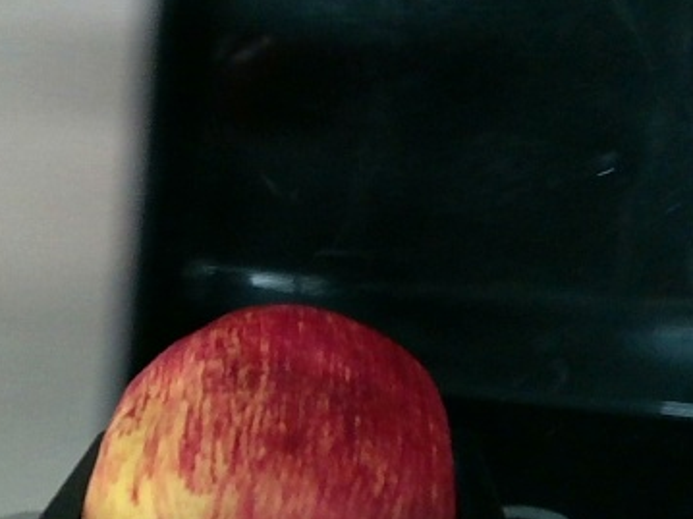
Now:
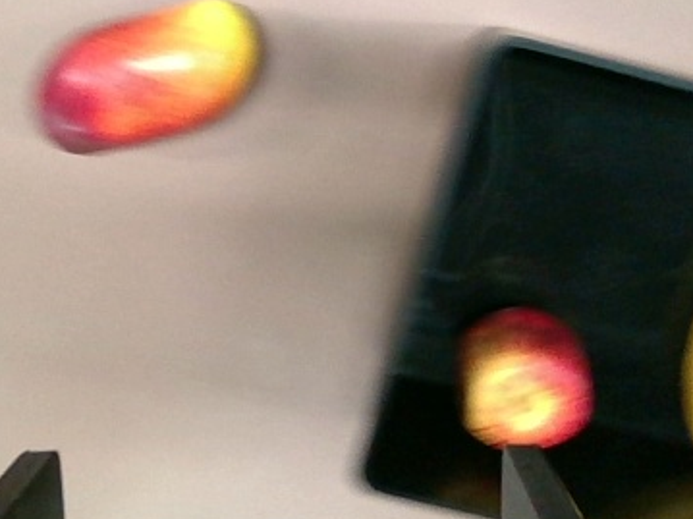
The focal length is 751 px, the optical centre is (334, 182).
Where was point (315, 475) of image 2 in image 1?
out of view
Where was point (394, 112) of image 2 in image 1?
out of view
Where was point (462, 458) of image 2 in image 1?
hidden
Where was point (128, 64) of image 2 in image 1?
out of view
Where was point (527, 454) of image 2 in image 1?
on the gripper
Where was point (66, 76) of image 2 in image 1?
out of view
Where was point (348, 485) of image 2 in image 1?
out of view
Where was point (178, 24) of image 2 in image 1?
out of view
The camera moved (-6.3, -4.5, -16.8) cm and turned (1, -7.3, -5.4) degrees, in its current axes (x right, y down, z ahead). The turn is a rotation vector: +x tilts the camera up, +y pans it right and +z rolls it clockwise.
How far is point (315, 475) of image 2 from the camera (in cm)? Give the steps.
Match in image 1: out of view, so can't triangulate
Depth ≈ 50.9 cm
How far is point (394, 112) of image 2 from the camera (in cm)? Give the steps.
Match in image 1: out of view, so can't triangulate
Depth ≈ 41.6 cm
